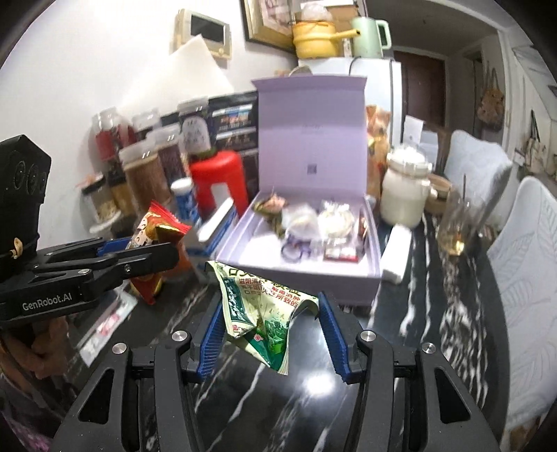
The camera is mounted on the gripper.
The spot at pixel 147,180 appears at a camera distance of 0.26 m.
Between the spot at pixel 139,343 and the spot at pixel 444,241, the distance is 0.55 m.
Comparing how far the spot at pixel 444,241 and the spot at pixel 139,343 are from the camera, the farther is the spot at pixel 444,241.
The range from the camera to the spot at pixel 397,298 is 0.26 m.
